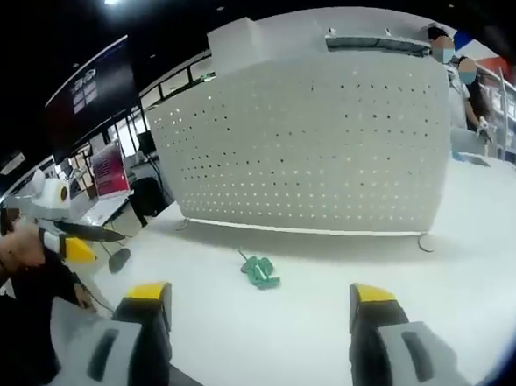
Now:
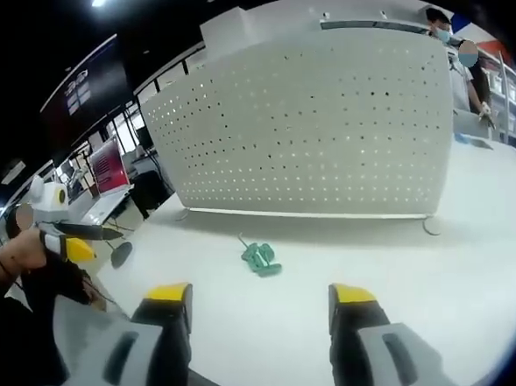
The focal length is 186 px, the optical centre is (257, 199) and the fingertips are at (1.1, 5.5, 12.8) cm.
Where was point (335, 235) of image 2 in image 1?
[333, 251]
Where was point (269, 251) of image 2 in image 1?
[268, 265]
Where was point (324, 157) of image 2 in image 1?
[324, 175]
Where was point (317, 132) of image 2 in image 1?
[319, 151]
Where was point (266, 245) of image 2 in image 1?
[266, 259]
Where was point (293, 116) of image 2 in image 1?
[296, 135]
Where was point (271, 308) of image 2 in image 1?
[269, 320]
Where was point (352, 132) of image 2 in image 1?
[353, 152]
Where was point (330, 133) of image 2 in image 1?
[331, 152]
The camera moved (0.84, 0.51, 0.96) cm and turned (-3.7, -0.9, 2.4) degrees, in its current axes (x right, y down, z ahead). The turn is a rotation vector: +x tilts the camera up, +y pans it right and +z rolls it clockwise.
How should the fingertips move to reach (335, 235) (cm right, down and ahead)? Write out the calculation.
Same point in image 1: (333, 251)
Lens distortion: small
With the camera's turn undone = (333, 251) rotated by (3.7, 0.9, -2.4) degrees = (337, 235)
Disparity in x = 337 − 335 = 2 px, too small to triangulate
Depth by eye ≈ 34.8 cm
Right of the camera ≈ 15.9 cm
Down from the camera ≈ 7.2 cm
From the fingertips = (right, down, depth) − fingertips = (15.9, 7.2, 34.8) − (1.1, 5.5, 12.8) = (14.8, 1.7, 22.0) cm
Between the fingers? no
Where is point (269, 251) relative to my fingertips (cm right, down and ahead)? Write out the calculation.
Same point in image 1: (268, 265)
Lens distortion: small
With the camera's turn undone = (268, 265) rotated by (3.7, 0.9, -2.4) degrees = (273, 251)
Disparity in x = 273 − 269 = 4 px, too small to triangulate
Depth by eye ≈ 34.9 cm
Right of the camera ≈ 2.3 cm
Down from the camera ≈ 10.1 cm
From the fingertips = (right, down, depth) − fingertips = (2.3, 10.1, 34.9) − (1.1, 5.5, 12.8) = (1.2, 4.6, 22.1) cm
Between the fingers? no
